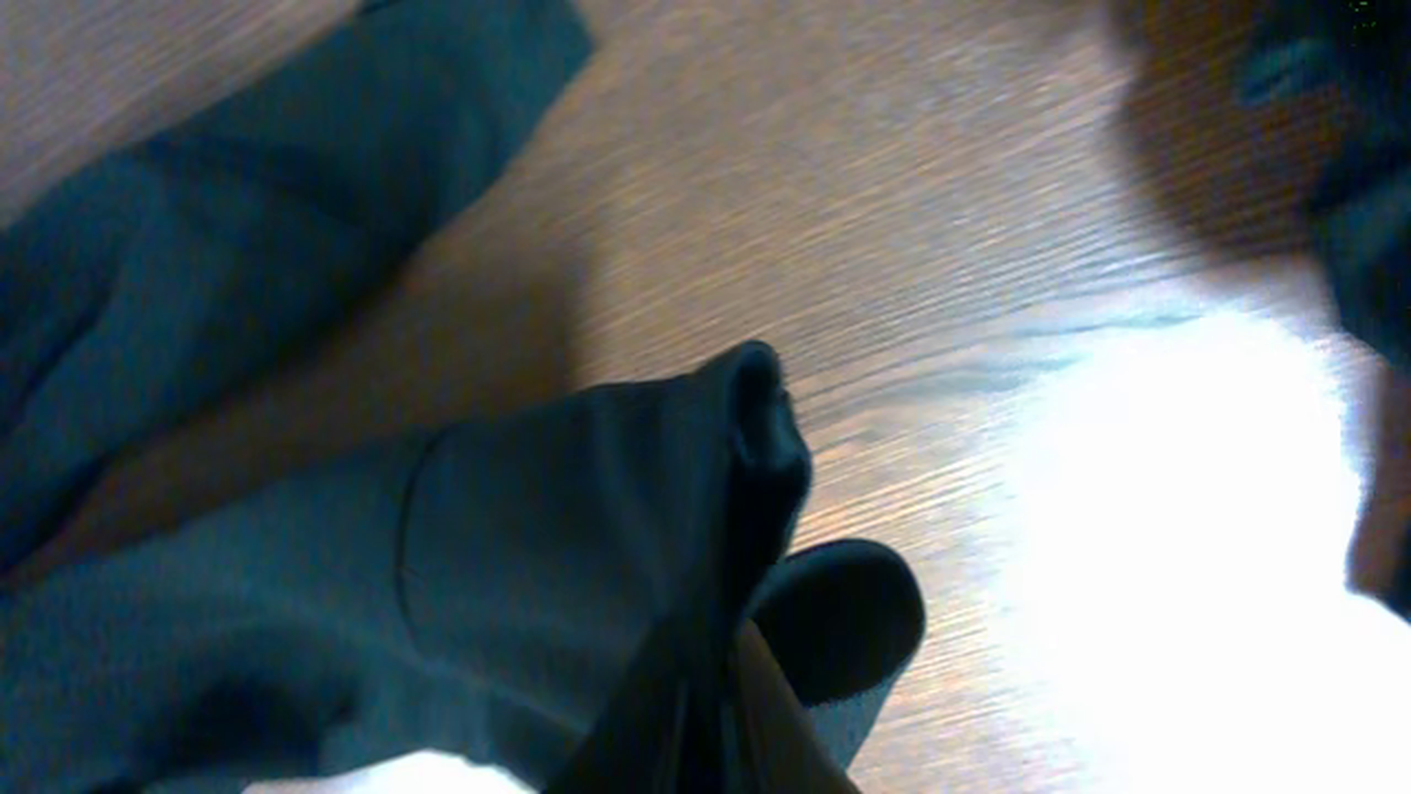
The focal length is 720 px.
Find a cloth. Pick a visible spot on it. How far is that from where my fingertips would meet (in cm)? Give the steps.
Where the fingertips would meet: pixel (697, 657), depth ≈ 9.5 cm
Cloth: pixel (212, 241), depth ≈ 22.6 cm
Ahead = object depth − fingertip depth = 22.6 − 9.5 = 13.1 cm
Right of the fingertips ≈ -15.5 cm
Down from the fingertips ≈ -8.4 cm
Straight-line distance = √(ahead² + right² + down²) = √(13.1² + (-15.5)² + (-8.4)²) = 22.0 cm
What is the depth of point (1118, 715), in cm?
24.3
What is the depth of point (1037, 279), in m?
0.213
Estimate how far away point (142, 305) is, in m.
0.231
